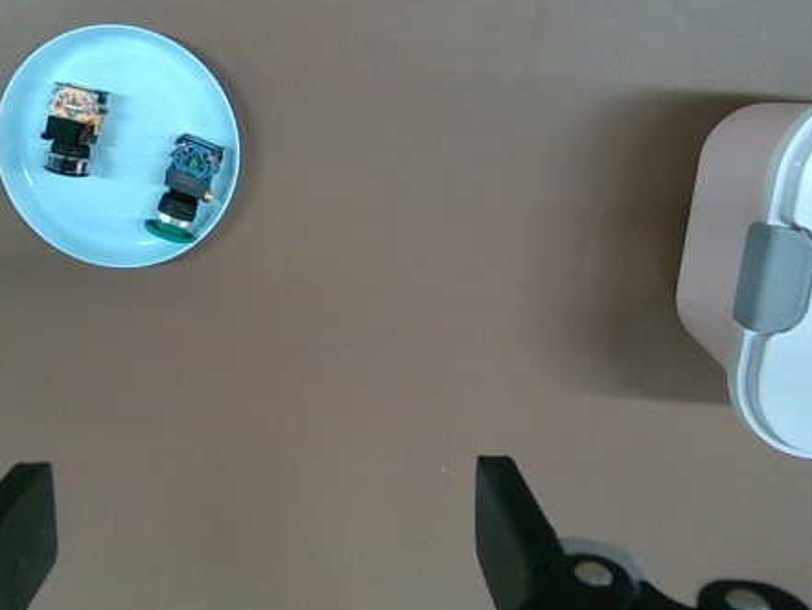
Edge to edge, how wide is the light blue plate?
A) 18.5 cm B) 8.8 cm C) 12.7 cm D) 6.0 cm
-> A
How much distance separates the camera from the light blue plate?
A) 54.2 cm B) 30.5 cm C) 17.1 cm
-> A
